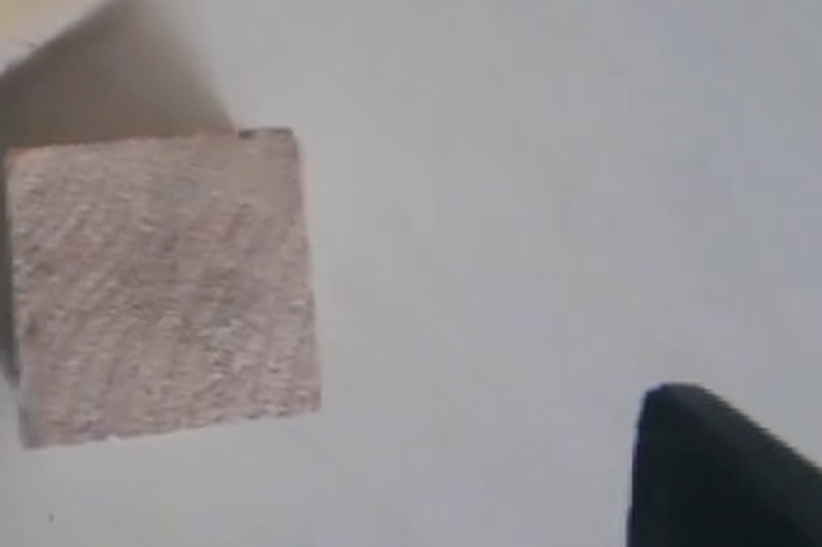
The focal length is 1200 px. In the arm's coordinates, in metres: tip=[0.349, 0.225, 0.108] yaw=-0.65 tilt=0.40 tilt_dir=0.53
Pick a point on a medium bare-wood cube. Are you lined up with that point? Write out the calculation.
Medium bare-wood cube: pixel (161, 249)
Going straight down, the gripper lands at: (196, 356)
Gap right in the image ≈ -0.006 m
Gap up in the image ≈ 0.017 m
Image right, in the arm's axes = (cos(yaw), sin(yaw)) = (cos(-0.65), sin(-0.65)) = (0.796, -0.605)
Image up, in the arm's axes = (-sin(yaw), cos(yaw)) = (0.605, 0.796)
Move = gap right * image right + gap up * image up = -0.006 * (0.796, -0.605) + 0.017 * (0.605, 0.796) = (0.006, 0.017) m
New position = tip + move = (0.349, 0.225) + (0.006, 0.017) = (0.355, 0.242) m
Length of the move = sqrt(0.006^2 + 0.017^2) = 0.018 m
Lined up (within 0.02 m)? 0.018 < 0.02, so yes
